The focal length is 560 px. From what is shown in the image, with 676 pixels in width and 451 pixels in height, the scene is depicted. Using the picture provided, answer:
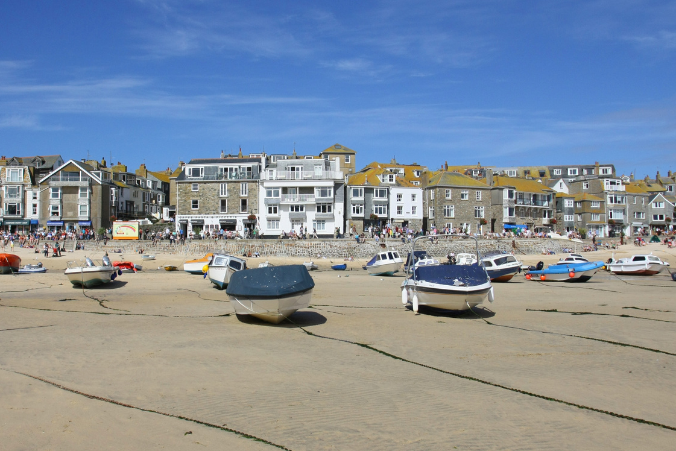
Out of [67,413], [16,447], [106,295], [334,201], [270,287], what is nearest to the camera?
[16,447]

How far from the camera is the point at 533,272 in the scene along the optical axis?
3506 centimetres

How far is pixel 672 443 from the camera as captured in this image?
23.3 feet

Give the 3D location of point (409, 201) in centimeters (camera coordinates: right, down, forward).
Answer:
(895, -300, 7104)

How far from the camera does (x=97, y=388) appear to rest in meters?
8.98

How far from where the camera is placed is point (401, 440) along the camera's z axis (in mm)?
7037

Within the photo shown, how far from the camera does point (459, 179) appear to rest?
7448 centimetres

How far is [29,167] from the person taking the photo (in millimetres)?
69576

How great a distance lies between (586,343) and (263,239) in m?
48.3

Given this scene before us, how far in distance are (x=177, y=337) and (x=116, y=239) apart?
1785 inches

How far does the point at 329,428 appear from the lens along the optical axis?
7.39 metres

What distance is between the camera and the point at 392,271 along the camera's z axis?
128 ft

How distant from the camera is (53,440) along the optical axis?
672cm

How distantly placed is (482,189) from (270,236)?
2979cm

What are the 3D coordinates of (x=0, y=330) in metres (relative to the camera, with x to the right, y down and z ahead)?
(-8.74, 2.73, 14.08)

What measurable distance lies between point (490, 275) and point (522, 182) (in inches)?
1995

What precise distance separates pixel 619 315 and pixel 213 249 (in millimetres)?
40874

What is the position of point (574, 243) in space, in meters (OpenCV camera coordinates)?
(25.98, 2.04, 62.69)

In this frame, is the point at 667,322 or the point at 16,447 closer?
the point at 16,447

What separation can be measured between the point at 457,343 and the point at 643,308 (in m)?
9.95

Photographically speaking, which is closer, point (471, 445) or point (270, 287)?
point (471, 445)

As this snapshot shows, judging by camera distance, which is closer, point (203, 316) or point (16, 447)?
point (16, 447)

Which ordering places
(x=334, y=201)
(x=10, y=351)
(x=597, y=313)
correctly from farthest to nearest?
(x=334, y=201) > (x=597, y=313) > (x=10, y=351)
